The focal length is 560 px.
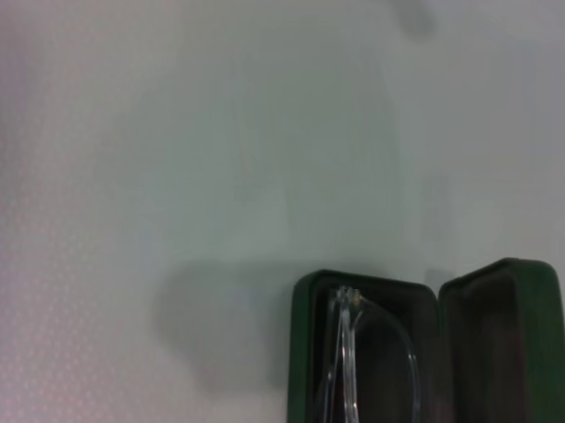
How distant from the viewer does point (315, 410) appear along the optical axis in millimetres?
206

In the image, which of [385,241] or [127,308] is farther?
[385,241]

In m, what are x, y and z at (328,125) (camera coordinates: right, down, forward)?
(0.022, -0.041, 0.266)

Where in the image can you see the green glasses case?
(302, 364)

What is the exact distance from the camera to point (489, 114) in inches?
12.54

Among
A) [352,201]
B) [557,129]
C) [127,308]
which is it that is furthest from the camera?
[557,129]

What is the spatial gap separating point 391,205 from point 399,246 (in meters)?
0.02

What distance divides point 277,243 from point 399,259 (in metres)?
0.06

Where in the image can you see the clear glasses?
(342, 364)

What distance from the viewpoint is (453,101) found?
1.010 ft

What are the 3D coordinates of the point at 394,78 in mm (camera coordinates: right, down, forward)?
(58, -70, 293)

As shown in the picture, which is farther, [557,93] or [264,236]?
[557,93]

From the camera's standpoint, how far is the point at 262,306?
0.23 m

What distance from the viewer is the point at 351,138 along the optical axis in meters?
0.27

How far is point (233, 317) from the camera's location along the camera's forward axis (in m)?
0.22

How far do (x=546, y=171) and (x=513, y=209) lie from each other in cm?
4.2

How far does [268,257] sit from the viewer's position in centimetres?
23.5

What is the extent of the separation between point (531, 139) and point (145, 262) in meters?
0.24

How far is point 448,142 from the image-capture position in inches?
11.69
